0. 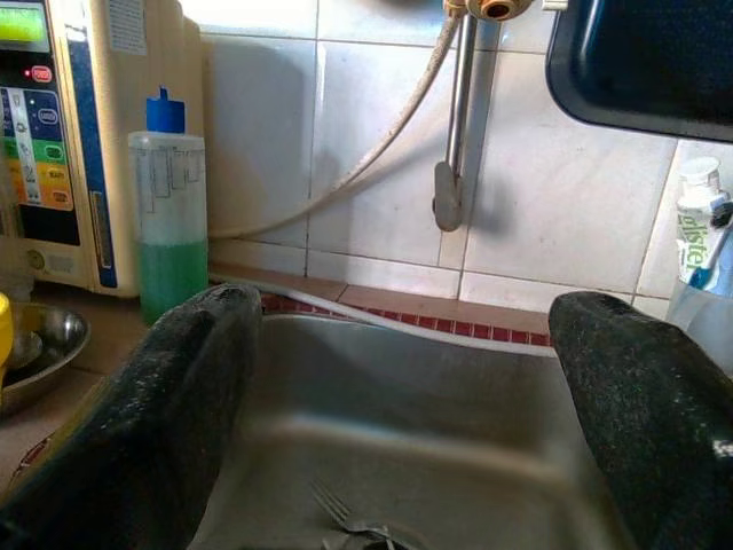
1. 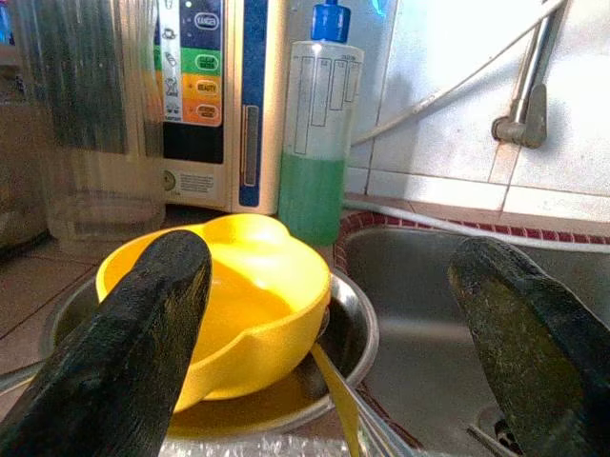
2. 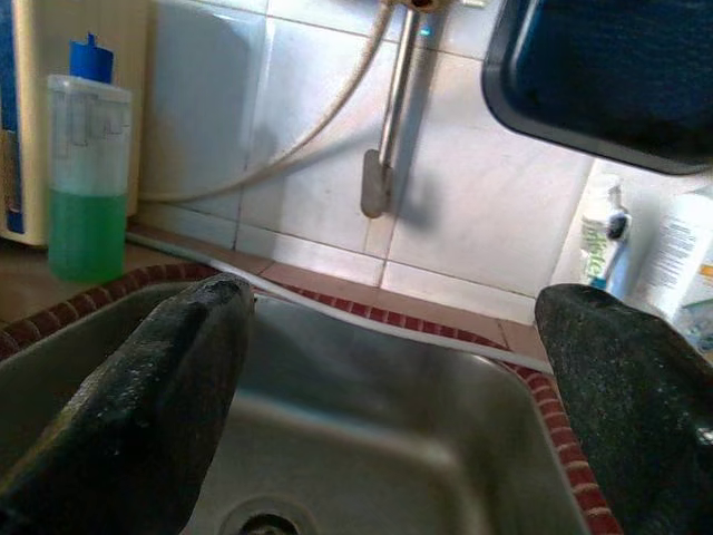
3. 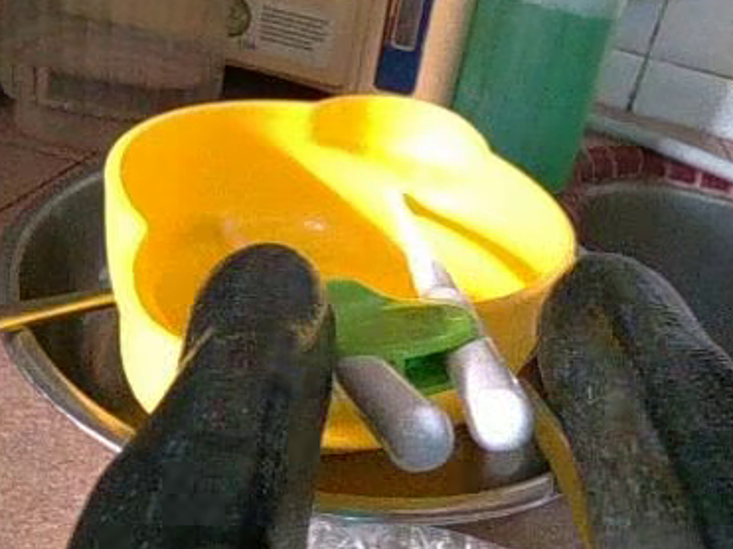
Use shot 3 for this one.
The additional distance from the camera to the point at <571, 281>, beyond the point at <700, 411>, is 28 mm.
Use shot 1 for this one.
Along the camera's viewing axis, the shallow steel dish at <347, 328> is 214 mm out.
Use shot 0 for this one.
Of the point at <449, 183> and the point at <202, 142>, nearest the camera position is the point at <202, 142>.
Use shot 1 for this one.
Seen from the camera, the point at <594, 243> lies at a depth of 450 mm.
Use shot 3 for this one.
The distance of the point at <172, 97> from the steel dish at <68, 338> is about 159 mm.
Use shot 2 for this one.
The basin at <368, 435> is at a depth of 496 mm.
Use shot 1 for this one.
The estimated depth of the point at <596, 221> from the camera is 525 mm.
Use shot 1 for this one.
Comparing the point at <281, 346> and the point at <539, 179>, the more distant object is the point at <539, 179>.
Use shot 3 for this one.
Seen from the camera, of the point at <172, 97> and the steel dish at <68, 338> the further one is the point at <172, 97>.
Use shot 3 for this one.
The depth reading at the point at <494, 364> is 122 mm.
